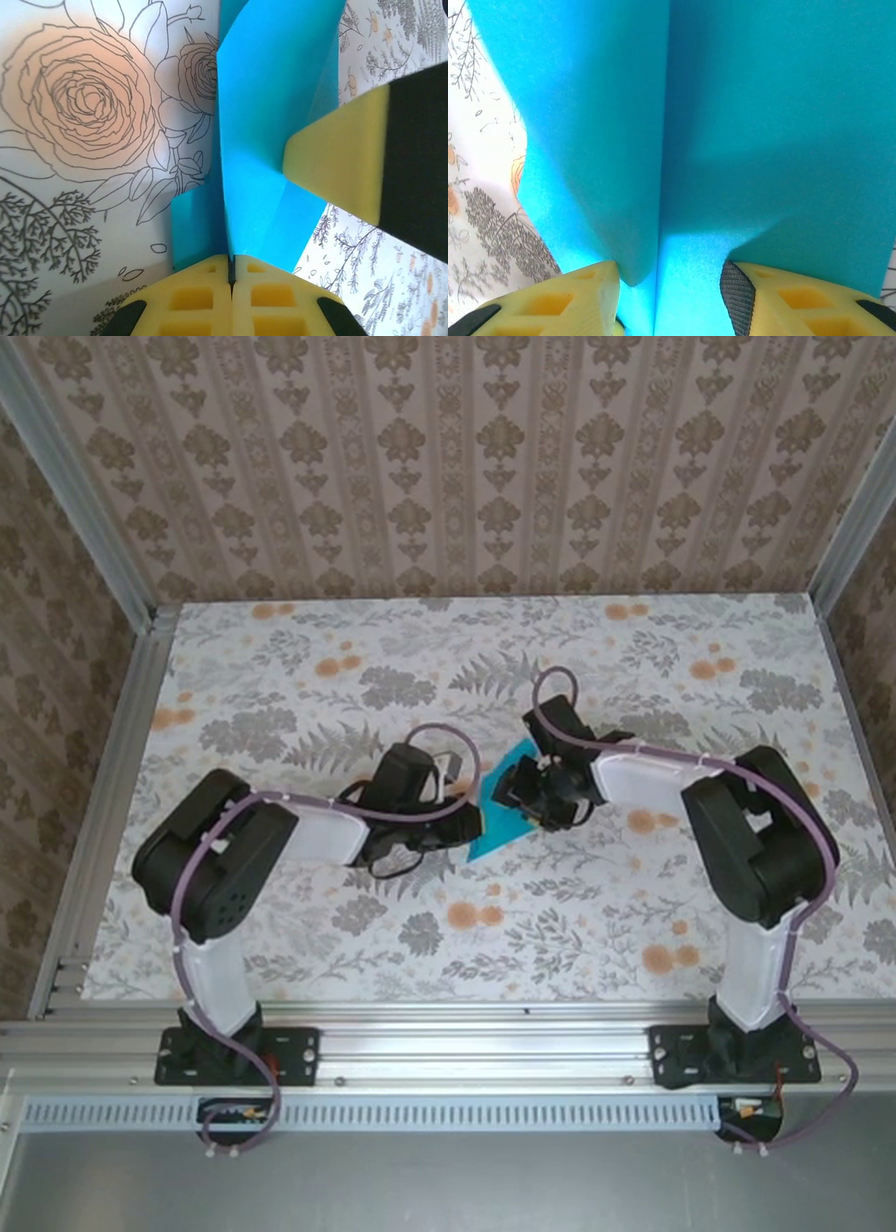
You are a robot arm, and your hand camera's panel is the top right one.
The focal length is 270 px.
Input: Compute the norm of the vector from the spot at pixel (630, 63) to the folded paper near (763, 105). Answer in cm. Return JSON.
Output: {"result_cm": 3.2}
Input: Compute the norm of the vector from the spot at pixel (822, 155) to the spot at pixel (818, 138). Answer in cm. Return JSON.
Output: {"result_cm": 0.4}
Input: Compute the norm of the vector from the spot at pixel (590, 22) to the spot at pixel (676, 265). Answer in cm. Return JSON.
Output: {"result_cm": 7.6}
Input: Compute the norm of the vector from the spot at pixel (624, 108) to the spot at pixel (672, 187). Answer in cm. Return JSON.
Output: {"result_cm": 2.6}
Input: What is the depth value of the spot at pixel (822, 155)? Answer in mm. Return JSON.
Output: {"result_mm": 61}
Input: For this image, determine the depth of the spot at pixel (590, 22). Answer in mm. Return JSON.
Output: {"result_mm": 62}
